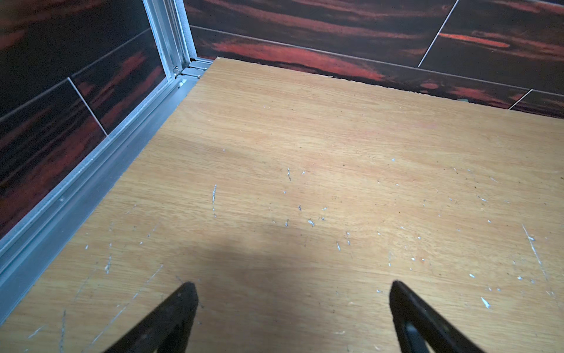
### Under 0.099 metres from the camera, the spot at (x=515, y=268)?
No

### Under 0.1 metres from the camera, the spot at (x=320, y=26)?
No

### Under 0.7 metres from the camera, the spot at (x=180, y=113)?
Yes

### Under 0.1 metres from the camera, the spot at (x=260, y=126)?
No

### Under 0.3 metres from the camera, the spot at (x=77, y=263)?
Yes

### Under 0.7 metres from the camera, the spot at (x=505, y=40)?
Yes

